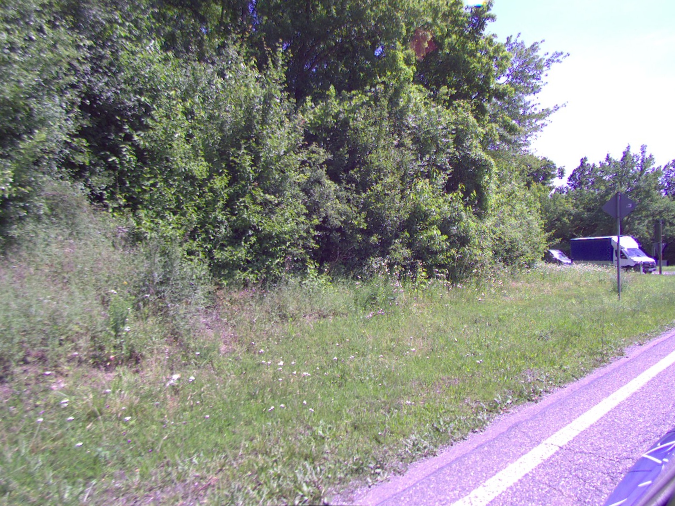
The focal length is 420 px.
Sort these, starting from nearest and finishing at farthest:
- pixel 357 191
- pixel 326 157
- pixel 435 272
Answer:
pixel 326 157
pixel 357 191
pixel 435 272

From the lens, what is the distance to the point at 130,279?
5.37 meters

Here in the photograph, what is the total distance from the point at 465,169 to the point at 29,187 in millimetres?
11554

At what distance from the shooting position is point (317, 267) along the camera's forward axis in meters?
9.20

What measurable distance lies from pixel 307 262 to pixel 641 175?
220 feet

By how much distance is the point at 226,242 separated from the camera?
6765 millimetres

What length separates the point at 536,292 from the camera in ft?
40.5

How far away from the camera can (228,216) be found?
715 cm

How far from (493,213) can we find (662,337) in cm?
959

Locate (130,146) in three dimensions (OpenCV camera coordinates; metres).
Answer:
(-3.72, -1.85, 7.34)

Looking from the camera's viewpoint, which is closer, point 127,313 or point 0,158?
point 127,313

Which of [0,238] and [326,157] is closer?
[0,238]

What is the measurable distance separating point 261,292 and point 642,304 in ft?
31.6

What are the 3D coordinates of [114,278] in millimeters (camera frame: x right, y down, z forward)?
(-2894, 322, 5329)

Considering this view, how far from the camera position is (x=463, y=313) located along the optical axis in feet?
28.1

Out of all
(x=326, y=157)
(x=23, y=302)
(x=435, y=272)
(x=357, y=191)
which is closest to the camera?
(x=23, y=302)

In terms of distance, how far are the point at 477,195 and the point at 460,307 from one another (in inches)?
214

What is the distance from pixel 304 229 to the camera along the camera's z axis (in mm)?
8040

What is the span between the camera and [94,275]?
5.27 m

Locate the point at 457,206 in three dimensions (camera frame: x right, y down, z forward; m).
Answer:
(3.28, -1.22, 11.62)

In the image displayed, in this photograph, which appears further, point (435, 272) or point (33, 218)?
point (435, 272)

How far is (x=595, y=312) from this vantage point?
9601mm

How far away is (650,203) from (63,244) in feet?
225
